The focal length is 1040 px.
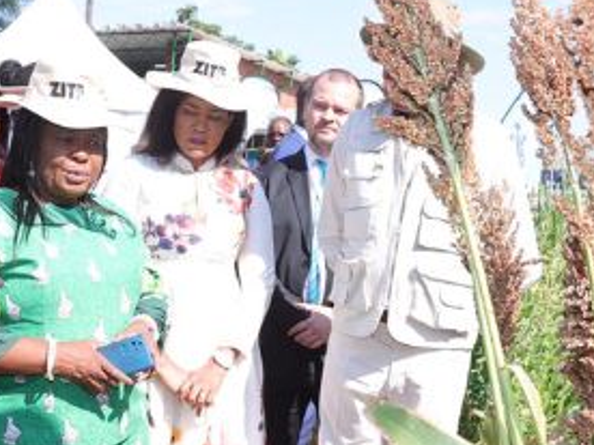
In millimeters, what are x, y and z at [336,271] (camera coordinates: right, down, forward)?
(131, 162, 3400)

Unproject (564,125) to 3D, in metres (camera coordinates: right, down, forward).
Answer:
(0.27, -0.10, 1.06)

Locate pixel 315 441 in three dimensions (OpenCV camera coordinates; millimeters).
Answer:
(95, 1126, 5300)

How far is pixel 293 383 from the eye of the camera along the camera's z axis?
4.49 m

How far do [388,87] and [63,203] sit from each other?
1509mm

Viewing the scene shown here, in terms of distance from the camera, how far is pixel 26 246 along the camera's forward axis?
2.50 metres

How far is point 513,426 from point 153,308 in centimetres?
173

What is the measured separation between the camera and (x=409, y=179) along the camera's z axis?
3.28m

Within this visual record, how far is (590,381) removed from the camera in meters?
1.26

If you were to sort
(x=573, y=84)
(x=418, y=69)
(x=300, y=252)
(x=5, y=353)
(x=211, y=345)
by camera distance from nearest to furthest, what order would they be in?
1. (x=573, y=84)
2. (x=418, y=69)
3. (x=5, y=353)
4. (x=211, y=345)
5. (x=300, y=252)

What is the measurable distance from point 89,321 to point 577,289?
1.60 meters

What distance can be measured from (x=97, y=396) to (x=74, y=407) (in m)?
0.06

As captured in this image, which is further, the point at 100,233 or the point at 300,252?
the point at 300,252

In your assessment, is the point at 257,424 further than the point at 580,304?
Yes

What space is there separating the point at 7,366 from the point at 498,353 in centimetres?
150

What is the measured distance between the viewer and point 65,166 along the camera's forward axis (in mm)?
2597

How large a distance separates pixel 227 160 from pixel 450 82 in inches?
91.4

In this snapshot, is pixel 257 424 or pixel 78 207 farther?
pixel 257 424

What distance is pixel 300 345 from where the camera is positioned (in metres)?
4.41

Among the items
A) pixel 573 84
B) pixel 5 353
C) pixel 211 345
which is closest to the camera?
pixel 573 84

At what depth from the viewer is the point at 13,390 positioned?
246 centimetres

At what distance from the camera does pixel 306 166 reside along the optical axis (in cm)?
462

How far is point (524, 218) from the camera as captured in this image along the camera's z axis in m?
3.09
